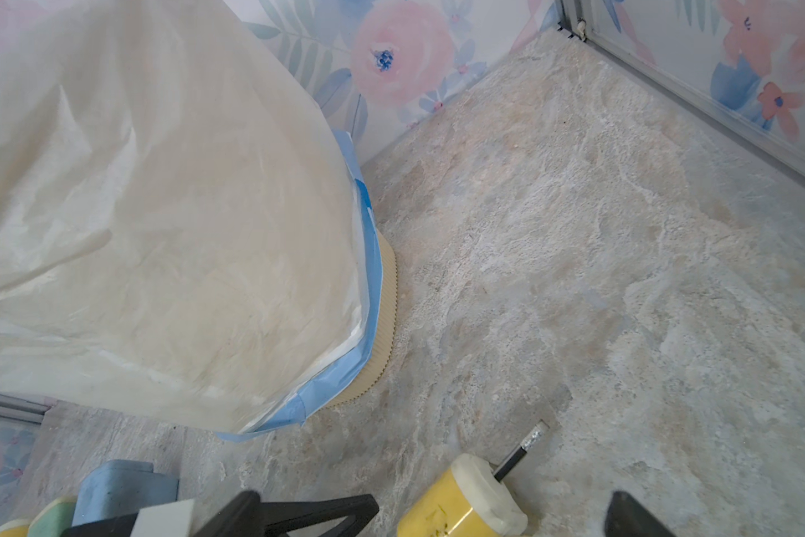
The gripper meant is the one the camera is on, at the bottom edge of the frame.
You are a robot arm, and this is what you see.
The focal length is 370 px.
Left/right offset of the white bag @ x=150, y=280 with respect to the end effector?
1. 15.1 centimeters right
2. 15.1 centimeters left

2.

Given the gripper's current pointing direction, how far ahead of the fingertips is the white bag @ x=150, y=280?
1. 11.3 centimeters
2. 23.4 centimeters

1.

